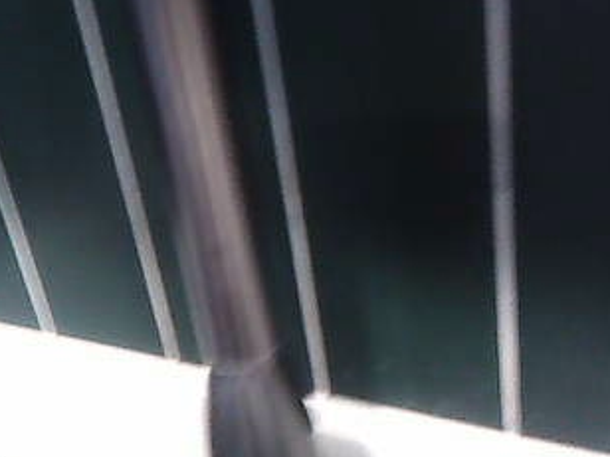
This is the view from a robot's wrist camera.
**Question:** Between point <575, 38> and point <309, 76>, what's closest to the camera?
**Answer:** point <575, 38>

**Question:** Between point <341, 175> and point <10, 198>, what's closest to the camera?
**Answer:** point <341, 175>

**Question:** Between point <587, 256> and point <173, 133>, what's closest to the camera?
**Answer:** point <173, 133>

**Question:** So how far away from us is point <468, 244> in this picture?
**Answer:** ~33.2 centimetres

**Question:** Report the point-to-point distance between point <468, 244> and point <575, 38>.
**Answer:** ~8.8 centimetres

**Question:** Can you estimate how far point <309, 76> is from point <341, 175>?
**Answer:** ~4.0 centimetres

